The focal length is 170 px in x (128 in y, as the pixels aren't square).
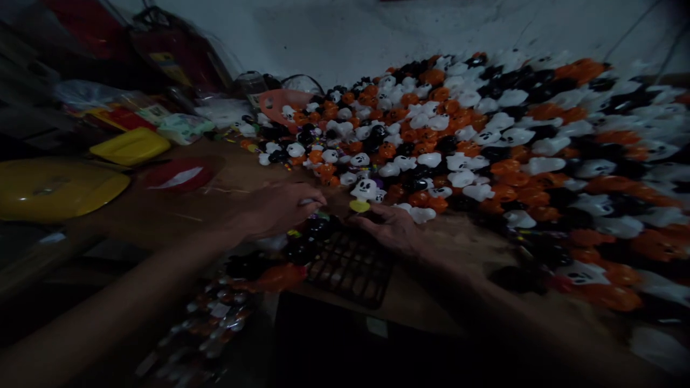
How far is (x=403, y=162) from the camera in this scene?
32.8 cm

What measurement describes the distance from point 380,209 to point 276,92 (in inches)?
21.78

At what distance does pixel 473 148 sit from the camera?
0.316 m

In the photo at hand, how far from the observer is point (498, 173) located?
0.977 ft

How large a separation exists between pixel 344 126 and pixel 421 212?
11.80 inches

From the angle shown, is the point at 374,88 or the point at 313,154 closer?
the point at 313,154

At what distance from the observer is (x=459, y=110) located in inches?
14.04

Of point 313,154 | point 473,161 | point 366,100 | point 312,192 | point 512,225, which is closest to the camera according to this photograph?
point 312,192

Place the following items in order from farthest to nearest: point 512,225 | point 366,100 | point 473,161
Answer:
point 366,100, point 473,161, point 512,225

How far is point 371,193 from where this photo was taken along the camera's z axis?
0.808 feet

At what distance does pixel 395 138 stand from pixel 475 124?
0.159 meters

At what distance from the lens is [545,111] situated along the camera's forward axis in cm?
30.0

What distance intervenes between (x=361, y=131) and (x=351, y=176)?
0.469 ft

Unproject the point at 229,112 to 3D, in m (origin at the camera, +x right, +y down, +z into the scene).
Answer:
(-0.443, -0.394, 0.626)

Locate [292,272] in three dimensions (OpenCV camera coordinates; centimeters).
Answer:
(-6.2, 11.7, 18.6)

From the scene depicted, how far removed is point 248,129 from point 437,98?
1.702 feet

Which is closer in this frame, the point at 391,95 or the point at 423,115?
the point at 423,115

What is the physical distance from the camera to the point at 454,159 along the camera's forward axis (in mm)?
324

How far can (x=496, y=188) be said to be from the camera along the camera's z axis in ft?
0.990

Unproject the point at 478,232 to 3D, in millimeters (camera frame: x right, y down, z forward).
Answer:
(228, 93, 297)

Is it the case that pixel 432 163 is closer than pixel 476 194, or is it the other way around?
pixel 476 194

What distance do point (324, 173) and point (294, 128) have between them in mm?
217

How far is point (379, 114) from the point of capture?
42.6cm
